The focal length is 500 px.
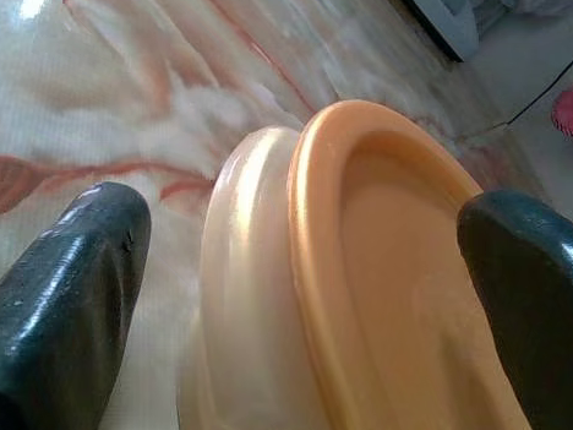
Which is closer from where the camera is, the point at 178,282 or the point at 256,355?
the point at 256,355

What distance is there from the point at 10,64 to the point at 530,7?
2.779ft

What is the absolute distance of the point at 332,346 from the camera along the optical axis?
0.239 ft

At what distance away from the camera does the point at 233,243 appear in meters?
0.088

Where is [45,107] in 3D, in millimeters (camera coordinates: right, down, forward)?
(-67, -30, 136)

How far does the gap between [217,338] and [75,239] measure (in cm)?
2.8

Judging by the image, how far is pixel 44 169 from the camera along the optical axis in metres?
0.127

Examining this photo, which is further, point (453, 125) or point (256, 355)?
point (453, 125)

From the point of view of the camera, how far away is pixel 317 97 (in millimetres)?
271

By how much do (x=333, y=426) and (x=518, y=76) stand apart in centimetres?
95.8

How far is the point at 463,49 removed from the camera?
0.611 m

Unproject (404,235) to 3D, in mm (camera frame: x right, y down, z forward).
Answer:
(32, 6, 138)

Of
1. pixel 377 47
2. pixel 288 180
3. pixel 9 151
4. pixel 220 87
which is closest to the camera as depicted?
pixel 288 180

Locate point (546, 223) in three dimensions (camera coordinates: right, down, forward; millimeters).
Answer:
(41, 1, 80)

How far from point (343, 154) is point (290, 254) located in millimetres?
32

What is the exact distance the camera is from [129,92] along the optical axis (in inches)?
6.41

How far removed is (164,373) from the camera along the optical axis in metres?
0.121

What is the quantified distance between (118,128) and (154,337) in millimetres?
67

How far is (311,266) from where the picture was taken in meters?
0.078

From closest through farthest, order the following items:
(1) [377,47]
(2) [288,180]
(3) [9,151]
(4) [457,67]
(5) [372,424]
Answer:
(5) [372,424]
(2) [288,180]
(3) [9,151]
(1) [377,47]
(4) [457,67]

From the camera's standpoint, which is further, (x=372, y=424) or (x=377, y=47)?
(x=377, y=47)

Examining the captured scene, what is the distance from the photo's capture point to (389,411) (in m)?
0.075
